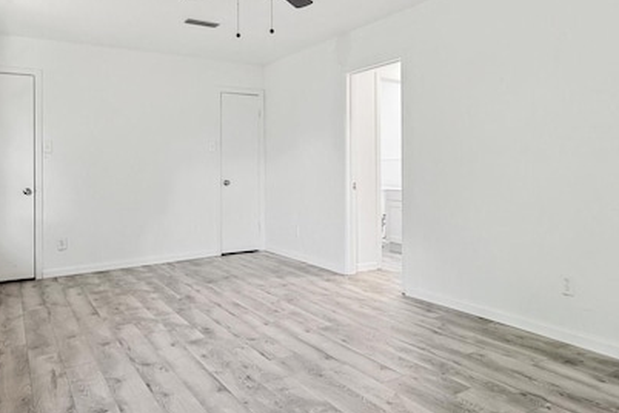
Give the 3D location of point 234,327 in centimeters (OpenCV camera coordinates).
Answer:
(-52, 85, 362)

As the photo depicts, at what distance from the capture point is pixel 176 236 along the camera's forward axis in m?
6.17

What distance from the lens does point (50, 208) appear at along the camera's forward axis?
5447 millimetres

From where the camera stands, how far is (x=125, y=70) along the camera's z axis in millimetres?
5729

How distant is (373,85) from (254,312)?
2710 millimetres

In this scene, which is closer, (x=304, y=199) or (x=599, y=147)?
(x=599, y=147)

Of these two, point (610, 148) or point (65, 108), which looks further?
point (65, 108)

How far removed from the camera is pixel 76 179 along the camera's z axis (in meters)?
5.54

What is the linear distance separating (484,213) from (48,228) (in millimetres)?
4471

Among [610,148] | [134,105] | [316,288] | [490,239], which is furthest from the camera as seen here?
[134,105]

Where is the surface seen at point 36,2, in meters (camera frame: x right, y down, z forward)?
(-2.27, -1.71, 4.12)

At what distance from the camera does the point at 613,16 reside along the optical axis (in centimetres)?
273

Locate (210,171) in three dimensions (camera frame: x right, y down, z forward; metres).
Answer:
(-1.25, -0.45, 6.34)

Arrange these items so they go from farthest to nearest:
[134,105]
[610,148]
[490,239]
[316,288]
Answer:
1. [134,105]
2. [316,288]
3. [490,239]
4. [610,148]

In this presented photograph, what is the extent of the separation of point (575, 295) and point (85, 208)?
4.91 metres

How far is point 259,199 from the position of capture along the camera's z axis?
670 cm

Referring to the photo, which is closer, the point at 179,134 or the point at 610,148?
the point at 610,148

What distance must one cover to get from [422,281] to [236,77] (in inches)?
148

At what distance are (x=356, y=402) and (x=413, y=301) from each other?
1.89 meters

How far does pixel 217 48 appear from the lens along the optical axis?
5691 millimetres

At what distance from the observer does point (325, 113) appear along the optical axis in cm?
538

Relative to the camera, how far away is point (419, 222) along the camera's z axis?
13.8ft

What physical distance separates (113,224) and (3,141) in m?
1.38
